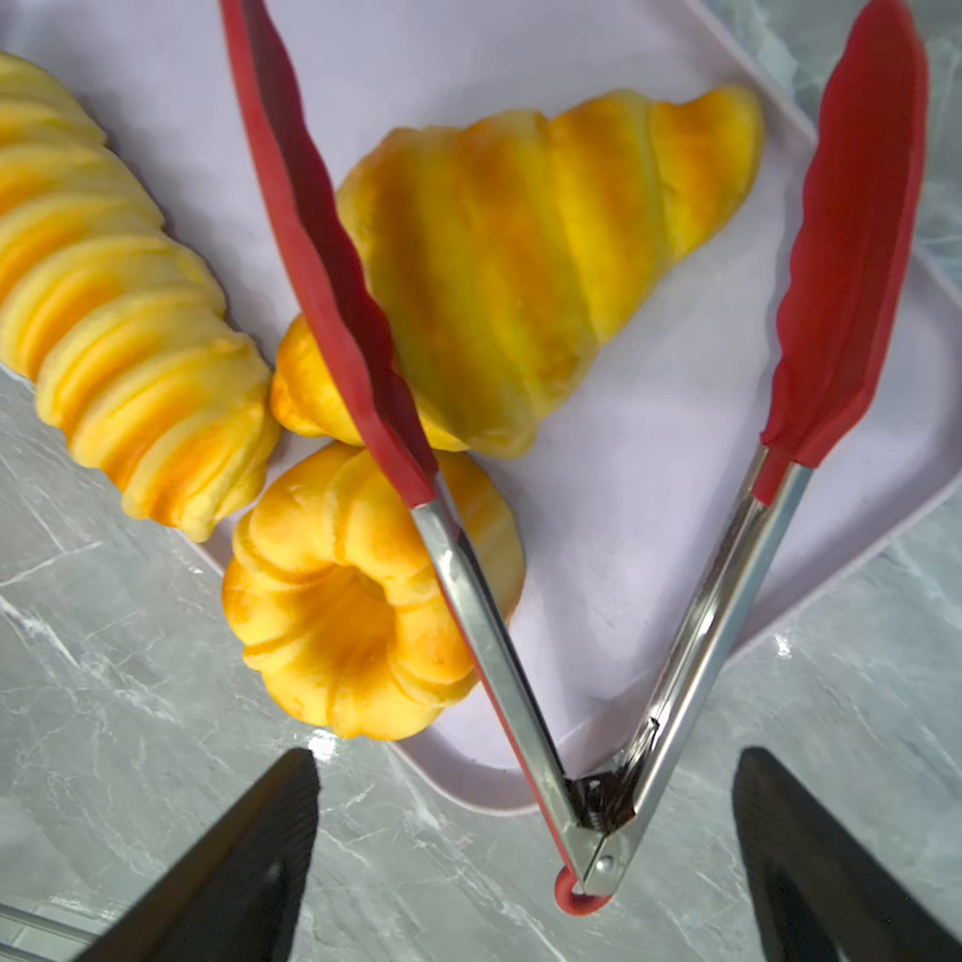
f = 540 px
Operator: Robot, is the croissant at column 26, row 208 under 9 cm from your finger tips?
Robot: no
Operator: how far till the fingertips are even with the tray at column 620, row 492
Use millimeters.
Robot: 91
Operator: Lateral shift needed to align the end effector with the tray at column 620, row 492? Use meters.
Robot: right: 0.029
